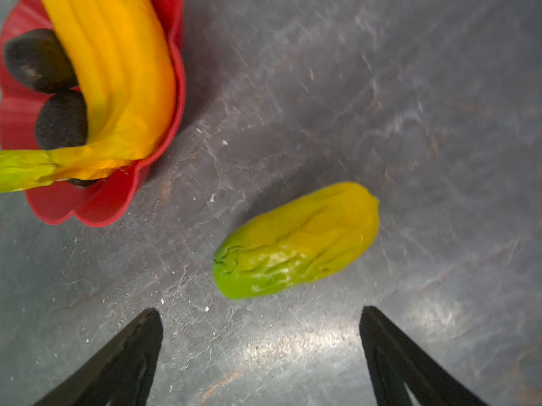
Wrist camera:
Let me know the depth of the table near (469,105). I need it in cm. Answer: The camera is 14.1 cm from the table near (469,105).
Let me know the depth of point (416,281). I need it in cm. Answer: The camera is 15.5 cm from point (416,281).
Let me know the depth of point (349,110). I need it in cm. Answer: The camera is 16.4 cm from point (349,110).
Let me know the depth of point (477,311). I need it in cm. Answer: The camera is 14.6 cm from point (477,311).
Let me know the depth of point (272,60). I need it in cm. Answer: The camera is 18.0 cm from point (272,60).
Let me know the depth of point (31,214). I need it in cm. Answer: The camera is 30.1 cm from point (31,214).
